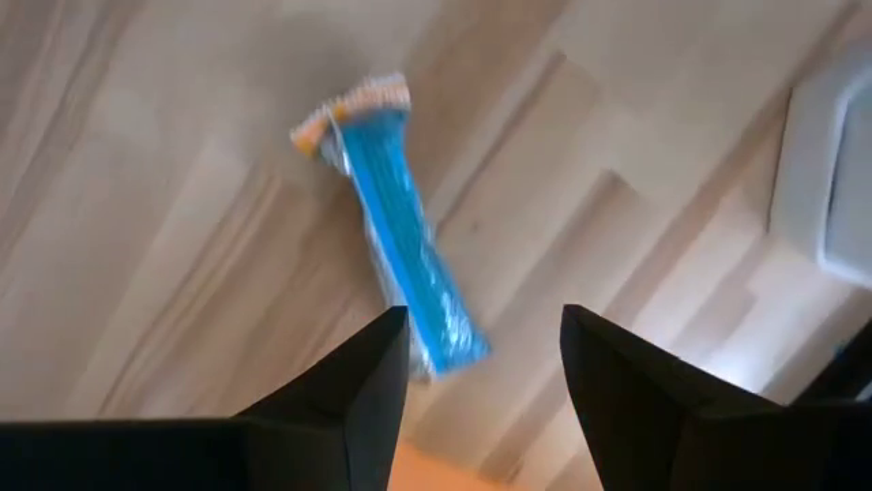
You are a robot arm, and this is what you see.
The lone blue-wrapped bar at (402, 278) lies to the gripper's left.
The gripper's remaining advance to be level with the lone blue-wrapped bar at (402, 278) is 5 cm.
